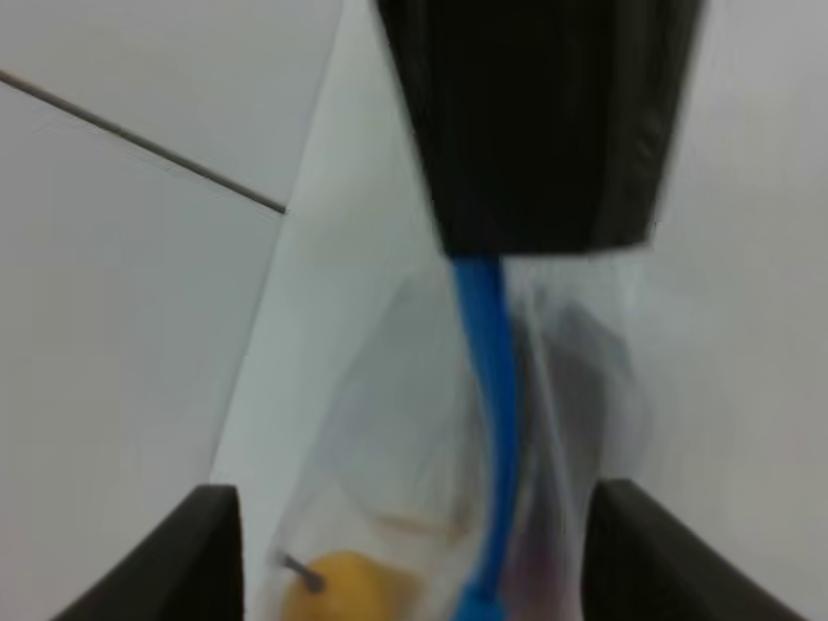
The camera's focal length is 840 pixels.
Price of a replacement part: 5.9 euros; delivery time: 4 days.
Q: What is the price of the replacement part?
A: 5.9 euros
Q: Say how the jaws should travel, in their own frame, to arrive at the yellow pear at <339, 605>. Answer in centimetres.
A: 2.1 left; 11.3 down; 11.9 forward
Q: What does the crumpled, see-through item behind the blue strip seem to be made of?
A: It seems to be made of thin, clear plastic.
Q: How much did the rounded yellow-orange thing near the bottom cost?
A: The photo doesn't show what it cost, so I can't tell.
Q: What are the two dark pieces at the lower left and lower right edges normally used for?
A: They look like a gripper's fingers, which are used for grasping and holding objects.
